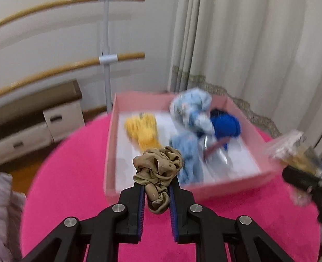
line length the tan satin scrunchie at pixel <158, 167> to the pink box at pixel <110, 152>:
18.2 centimetres
range to the pink box at pixel <110, 152>:
26.5 centimetres
the spot at <169, 239> vs the tan satin scrunchie at pixel <158, 167> depth delta:
10.7 centimetres
estimated 3D distance, the spot at <158, 154> to the spot at <221, 211>:
21.5 centimetres
distance camera to the spot at <158, 154>:
11.3 centimetres
camera proximity the spot at <225, 131> vs the spot at <221, 211>:
The spot at <221, 211>
camera depth of the spot at <256, 63>:
90.0 centimetres
